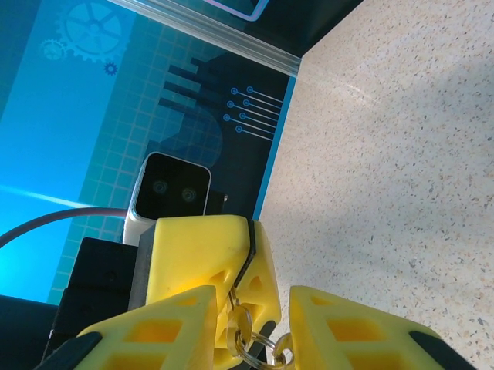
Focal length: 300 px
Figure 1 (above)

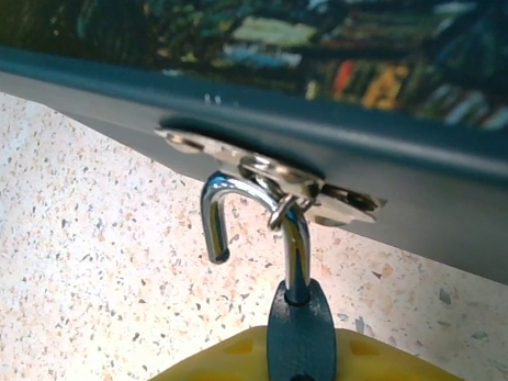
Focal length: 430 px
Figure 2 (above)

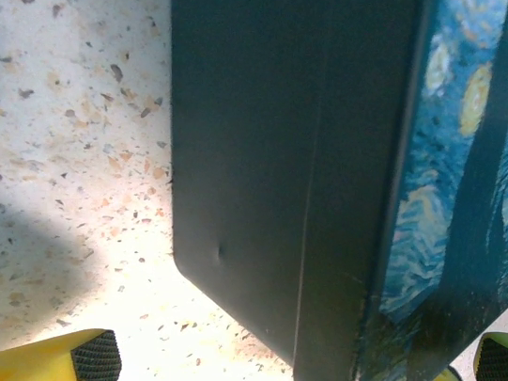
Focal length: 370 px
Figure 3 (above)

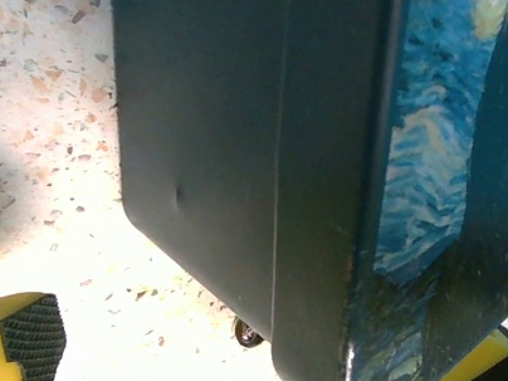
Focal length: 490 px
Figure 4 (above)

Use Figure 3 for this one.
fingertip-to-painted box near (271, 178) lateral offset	0.2 inches left
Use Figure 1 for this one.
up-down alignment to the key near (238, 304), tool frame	0.3 inches down
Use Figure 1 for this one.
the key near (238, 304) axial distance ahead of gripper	0.2 inches
